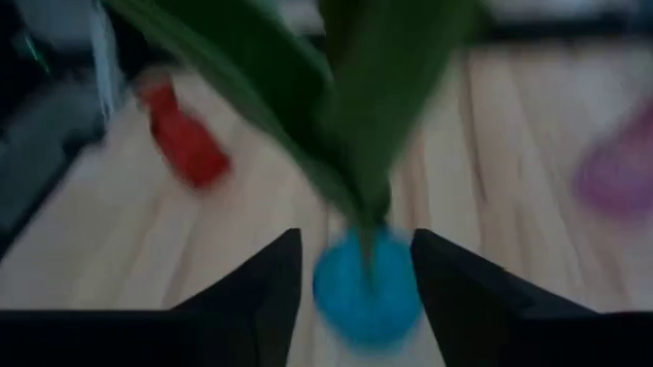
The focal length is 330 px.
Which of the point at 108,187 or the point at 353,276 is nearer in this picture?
the point at 353,276

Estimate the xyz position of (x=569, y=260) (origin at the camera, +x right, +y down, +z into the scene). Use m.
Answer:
(0.192, 0.061, 0.259)

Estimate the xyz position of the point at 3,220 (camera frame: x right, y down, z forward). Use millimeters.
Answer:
(-361, 41, 371)

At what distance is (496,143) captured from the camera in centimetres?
34.4

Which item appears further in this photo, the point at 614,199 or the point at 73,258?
the point at 73,258

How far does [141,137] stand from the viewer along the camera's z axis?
43.1 centimetres

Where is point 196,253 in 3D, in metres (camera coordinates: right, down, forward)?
(-0.122, 0.066, 0.313)

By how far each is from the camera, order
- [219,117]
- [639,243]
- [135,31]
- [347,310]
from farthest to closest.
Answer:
[135,31]
[219,117]
[639,243]
[347,310]

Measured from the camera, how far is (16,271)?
0.328 meters

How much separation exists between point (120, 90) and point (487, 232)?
0.519 meters

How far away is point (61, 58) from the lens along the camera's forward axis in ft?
1.899

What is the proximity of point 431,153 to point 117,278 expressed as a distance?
328 mm

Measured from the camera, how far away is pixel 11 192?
1.313ft

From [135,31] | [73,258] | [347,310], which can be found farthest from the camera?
[135,31]

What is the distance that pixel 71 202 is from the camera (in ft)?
1.236

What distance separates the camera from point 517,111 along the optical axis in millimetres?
367

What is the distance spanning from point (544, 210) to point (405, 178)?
0.124m

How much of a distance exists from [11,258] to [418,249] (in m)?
0.426

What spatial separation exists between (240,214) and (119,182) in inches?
6.51

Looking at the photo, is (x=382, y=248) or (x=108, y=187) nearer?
(x=382, y=248)

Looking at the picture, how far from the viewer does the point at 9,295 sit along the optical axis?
1.024 feet

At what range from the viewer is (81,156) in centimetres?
42.4

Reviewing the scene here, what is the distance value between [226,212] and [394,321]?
0.213 metres
